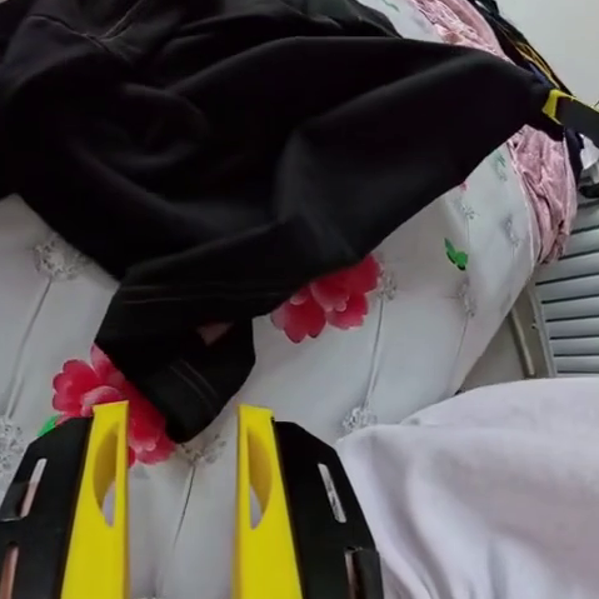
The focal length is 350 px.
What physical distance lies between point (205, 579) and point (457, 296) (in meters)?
0.316

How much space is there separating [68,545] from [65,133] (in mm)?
220

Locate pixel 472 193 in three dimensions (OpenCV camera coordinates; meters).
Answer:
(0.208, -0.134, 0.410)

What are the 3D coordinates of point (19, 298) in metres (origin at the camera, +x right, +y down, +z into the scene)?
(-0.147, -0.010, 0.151)

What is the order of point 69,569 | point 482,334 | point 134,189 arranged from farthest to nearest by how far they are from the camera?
point 482,334
point 134,189
point 69,569

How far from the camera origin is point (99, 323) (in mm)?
170

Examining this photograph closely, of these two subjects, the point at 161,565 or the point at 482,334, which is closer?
the point at 161,565

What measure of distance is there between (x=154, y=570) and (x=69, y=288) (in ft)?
0.559

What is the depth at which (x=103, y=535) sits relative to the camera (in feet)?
0.178

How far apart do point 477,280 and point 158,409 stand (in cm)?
33.5

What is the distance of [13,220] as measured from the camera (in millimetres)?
159

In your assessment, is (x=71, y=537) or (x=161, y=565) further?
(x=161, y=565)

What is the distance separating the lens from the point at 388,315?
27.7cm

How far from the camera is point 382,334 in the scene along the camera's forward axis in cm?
26.9

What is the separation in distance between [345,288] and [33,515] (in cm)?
23.7

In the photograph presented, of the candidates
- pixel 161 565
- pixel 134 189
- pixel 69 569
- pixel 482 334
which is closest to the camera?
pixel 69 569

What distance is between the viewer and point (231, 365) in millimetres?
190

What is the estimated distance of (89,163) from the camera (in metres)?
0.178

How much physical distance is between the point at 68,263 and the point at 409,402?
0.848ft

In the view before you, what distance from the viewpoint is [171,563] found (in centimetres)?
14.9

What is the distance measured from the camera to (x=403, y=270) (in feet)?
0.987

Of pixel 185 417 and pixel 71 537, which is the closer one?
pixel 71 537

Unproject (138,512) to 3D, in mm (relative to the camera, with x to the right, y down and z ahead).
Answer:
(-84, 113, 151)
